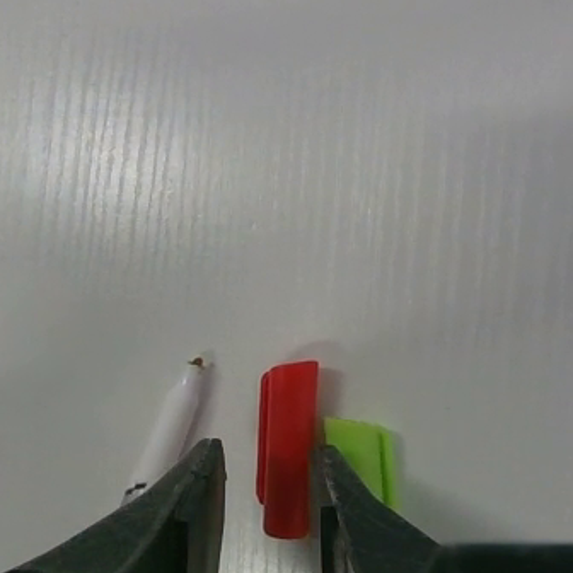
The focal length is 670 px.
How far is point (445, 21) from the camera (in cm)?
15.2
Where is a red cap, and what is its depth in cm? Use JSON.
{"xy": [289, 420], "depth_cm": 15.6}
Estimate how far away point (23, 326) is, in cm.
18.2
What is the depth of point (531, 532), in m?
0.150
